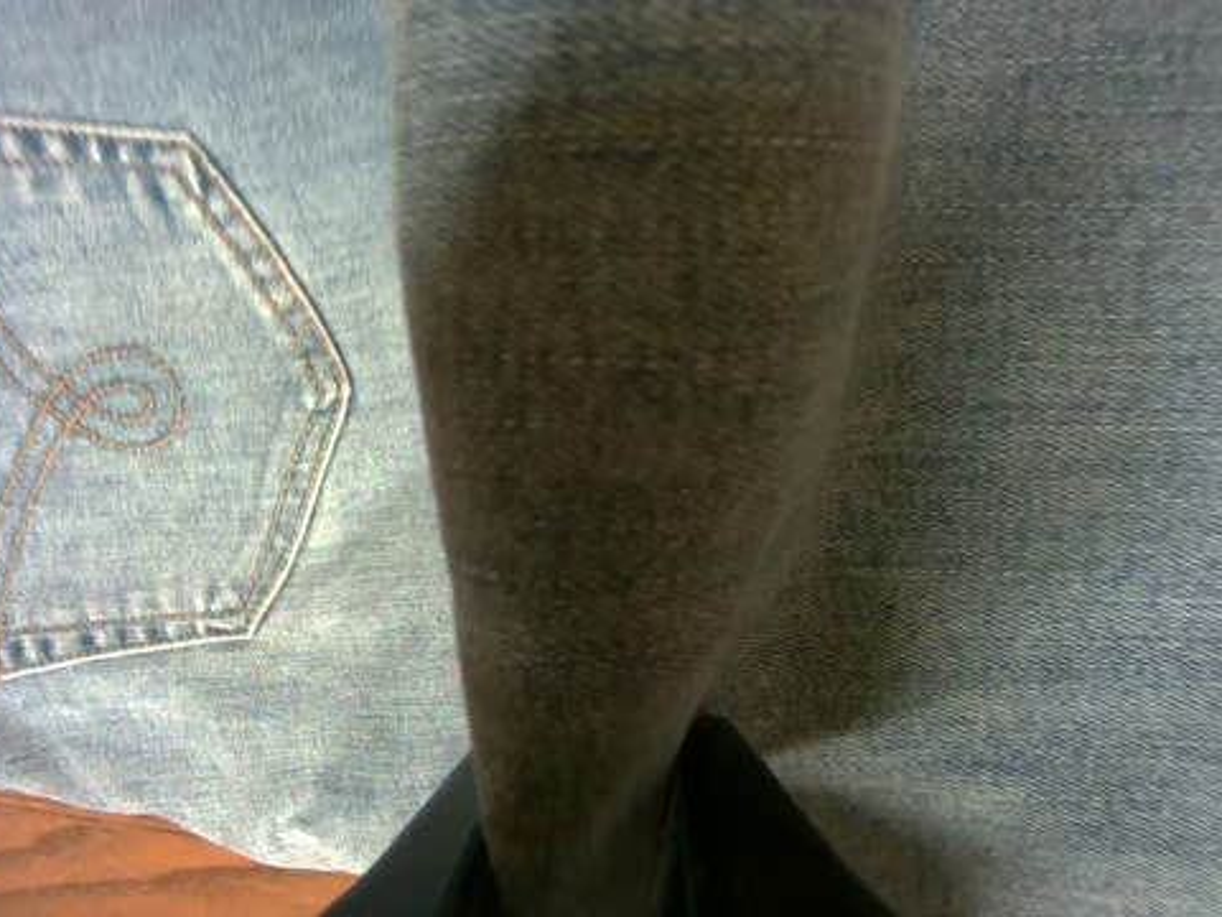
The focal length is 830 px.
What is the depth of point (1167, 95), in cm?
12.9
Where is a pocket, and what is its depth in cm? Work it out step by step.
Position in the image: (75, 383)
Opposite edges: (75, 126), (75, 661)
Size in pixels = 661 − 126 = 535 px
True size ≈ 12.6 cm
Distance from the camera = focal length × true size ÷ size in pixels = 830 × 12.6 ÷ 535 = 19.5 cm
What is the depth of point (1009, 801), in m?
0.15
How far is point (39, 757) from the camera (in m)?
0.21
